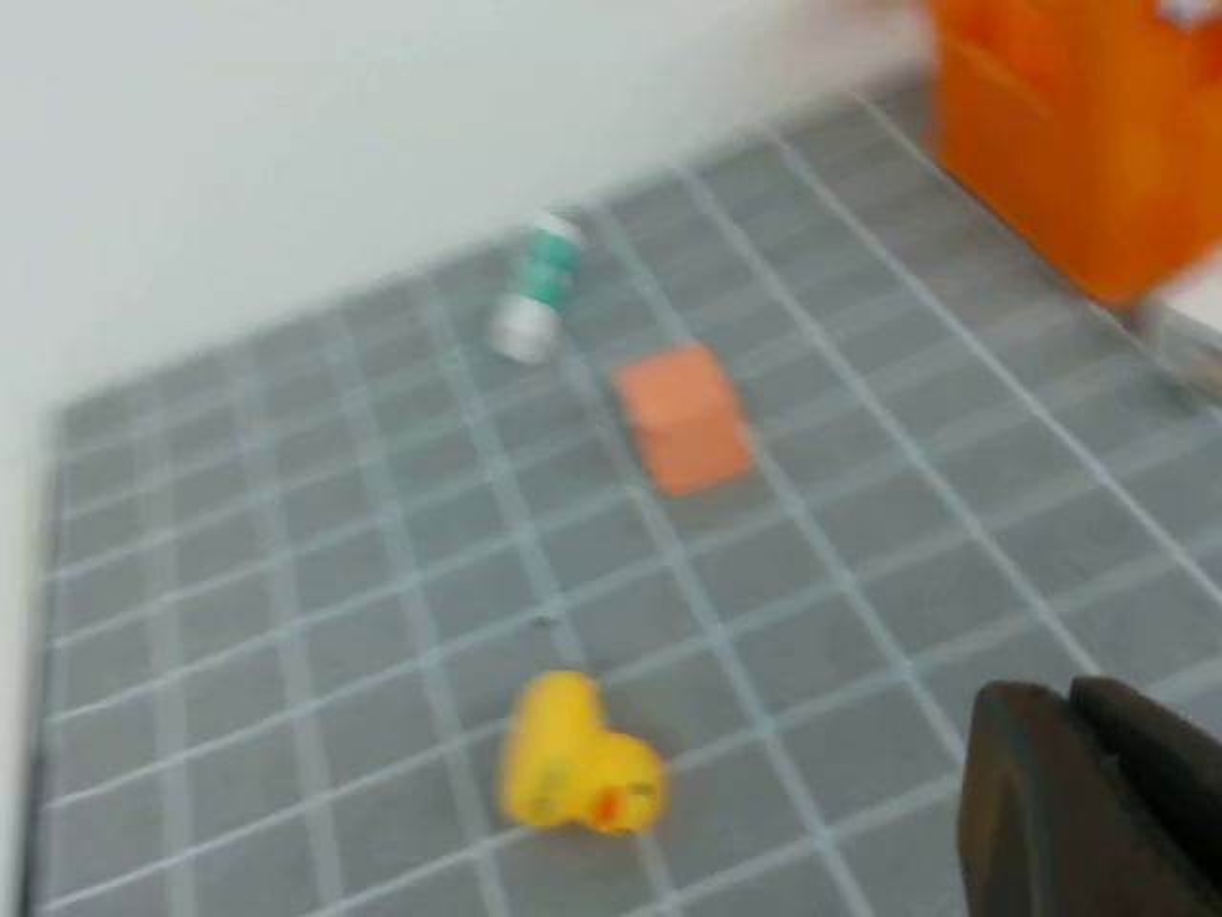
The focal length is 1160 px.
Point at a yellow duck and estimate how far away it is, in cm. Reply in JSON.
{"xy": [571, 759], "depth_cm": 34.9}
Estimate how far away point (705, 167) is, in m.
0.598
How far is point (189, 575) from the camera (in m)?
0.477
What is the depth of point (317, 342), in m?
0.567
